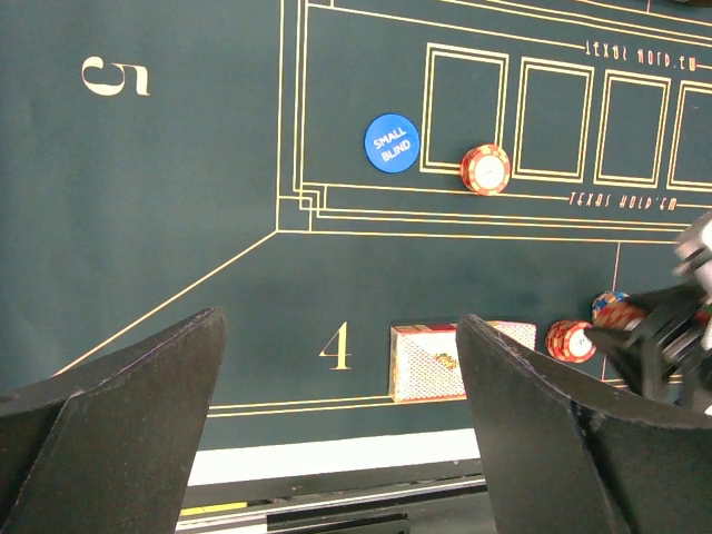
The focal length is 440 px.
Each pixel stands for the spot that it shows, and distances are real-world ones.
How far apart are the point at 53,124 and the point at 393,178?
0.26 m

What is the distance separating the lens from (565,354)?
423 mm

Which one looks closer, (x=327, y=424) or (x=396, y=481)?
(x=327, y=424)

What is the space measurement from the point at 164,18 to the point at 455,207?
275 millimetres

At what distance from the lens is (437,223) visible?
39.3cm

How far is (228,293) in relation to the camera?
14.09 inches

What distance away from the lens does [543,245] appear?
1.388 feet

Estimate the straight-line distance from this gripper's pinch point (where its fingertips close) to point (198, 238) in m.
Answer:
0.23

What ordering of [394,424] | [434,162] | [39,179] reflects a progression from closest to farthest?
[39,179] < [434,162] < [394,424]

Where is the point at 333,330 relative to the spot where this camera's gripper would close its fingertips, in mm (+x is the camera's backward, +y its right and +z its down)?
(-235, -13, 35)

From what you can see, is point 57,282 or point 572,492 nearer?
point 572,492

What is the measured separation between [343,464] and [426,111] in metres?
0.33

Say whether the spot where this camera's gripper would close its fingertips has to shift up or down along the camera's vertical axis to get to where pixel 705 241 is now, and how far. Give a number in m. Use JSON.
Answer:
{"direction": "up", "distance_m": 0.032}

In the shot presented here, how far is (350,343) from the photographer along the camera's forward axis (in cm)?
39.0

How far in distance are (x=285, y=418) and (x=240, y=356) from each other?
7.0 centimetres

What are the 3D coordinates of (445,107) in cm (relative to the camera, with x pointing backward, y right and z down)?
(-37.9, 8.0, -14.3)

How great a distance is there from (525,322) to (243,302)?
271 mm

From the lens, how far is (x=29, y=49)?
0.988 ft

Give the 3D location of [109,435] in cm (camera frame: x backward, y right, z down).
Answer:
(-8.1, -4.6, 3.1)

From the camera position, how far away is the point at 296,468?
0.40 meters

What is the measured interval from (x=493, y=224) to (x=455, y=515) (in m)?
0.30

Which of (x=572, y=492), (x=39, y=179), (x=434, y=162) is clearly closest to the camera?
(x=572, y=492)

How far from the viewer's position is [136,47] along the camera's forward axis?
0.32 meters

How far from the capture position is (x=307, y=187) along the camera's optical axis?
36.1 cm

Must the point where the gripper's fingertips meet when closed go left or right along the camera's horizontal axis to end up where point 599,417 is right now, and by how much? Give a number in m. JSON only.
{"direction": "right", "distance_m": 0.043}

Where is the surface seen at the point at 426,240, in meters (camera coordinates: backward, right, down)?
(-0.393, 0.065, -0.028)

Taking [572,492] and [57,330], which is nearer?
[572,492]
